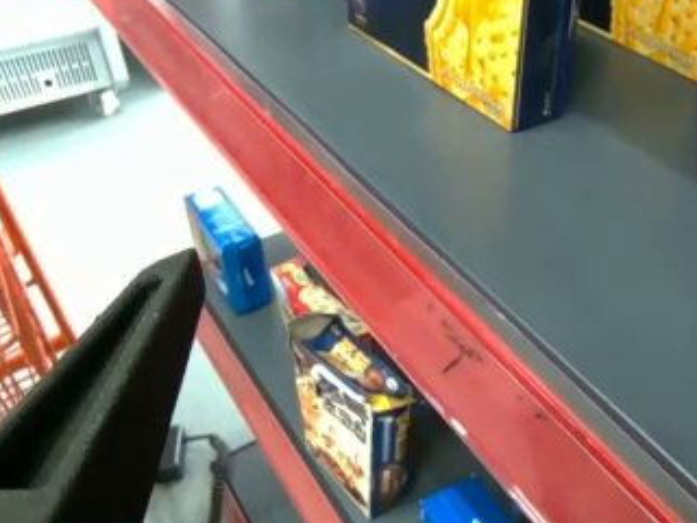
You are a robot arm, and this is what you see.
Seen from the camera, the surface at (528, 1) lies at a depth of 31.0 cm.
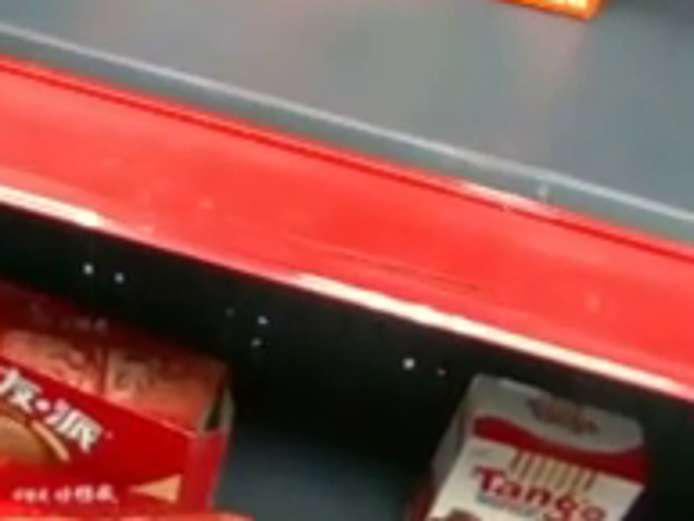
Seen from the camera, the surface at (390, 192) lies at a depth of 32.0 cm.
